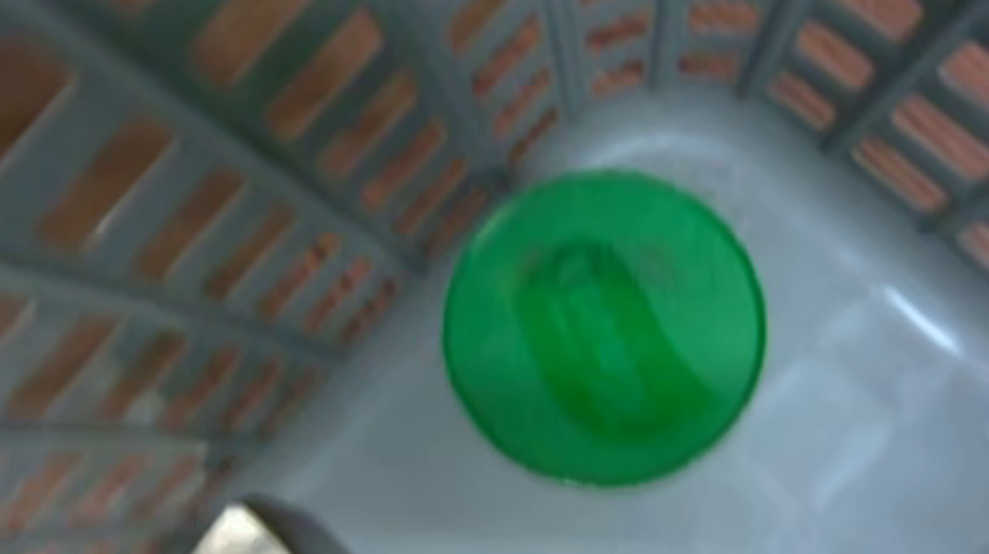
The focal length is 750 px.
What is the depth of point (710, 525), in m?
0.226
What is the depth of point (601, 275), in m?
0.153
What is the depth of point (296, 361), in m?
0.209
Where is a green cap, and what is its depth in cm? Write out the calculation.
Location: (604, 315)
Opposite edges: (444, 328), (763, 328)
Size in pixels = 763 - 444 = 319 px
Actual size: about 6.4 cm
Distance from the camera = focal length * actual size / size in pixels = 750 * 6.4 / 319 = 15.0 cm
